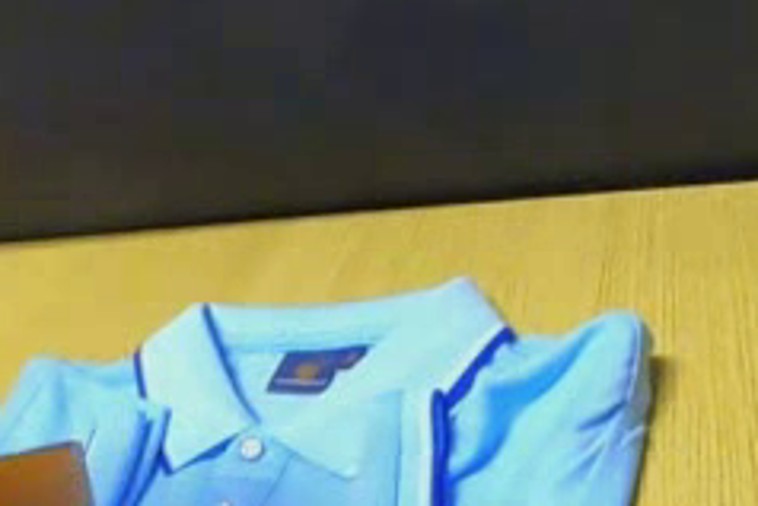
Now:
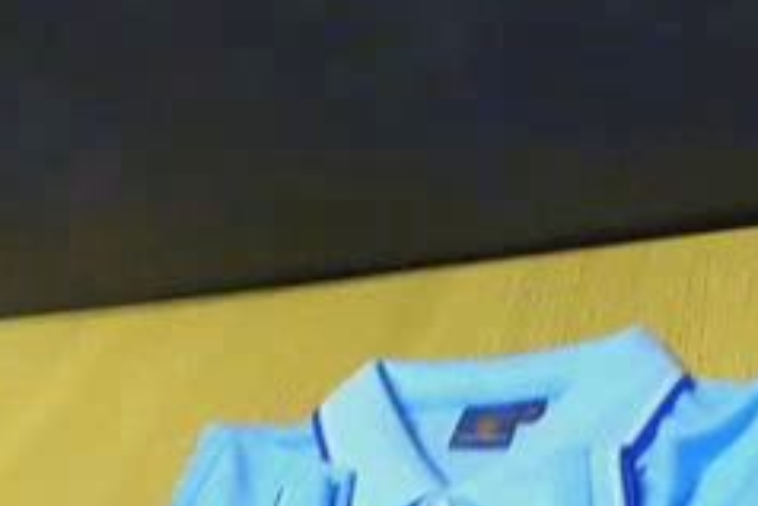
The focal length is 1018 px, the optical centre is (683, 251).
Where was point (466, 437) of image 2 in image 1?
[284, 381]
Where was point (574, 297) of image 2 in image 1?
[406, 253]
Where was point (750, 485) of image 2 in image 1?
[558, 433]
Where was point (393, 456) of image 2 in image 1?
[210, 396]
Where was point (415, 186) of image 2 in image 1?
[256, 135]
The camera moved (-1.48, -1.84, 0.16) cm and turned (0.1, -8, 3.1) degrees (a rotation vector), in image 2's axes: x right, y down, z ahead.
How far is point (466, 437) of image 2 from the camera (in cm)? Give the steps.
Same point in image 1: (284, 381)
Lens distortion: too large to triangulate
Depth ~ 42.1 cm
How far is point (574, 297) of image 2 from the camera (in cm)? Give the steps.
Same point in image 1: (406, 253)
Lens distortion: too large to triangulate
Depth ~ 51.0 cm
